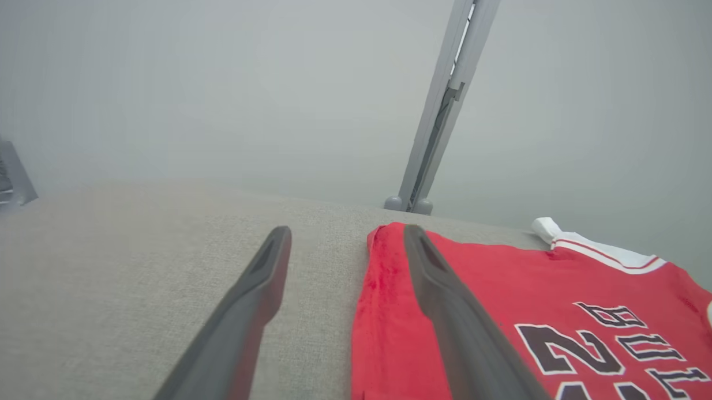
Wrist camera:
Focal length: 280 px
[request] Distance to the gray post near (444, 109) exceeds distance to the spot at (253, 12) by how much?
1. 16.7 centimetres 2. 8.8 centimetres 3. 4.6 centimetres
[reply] 2.
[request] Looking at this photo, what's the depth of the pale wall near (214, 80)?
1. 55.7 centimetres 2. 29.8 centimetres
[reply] 1.
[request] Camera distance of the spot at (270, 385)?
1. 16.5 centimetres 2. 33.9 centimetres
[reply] 1.
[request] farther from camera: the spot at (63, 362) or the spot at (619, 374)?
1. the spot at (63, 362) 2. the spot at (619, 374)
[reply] 2.
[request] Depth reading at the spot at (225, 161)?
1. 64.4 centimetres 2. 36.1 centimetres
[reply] 1.
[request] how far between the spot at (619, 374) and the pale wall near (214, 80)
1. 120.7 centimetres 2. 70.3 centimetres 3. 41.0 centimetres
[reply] 2.
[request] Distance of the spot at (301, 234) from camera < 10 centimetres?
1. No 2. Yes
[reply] 1.
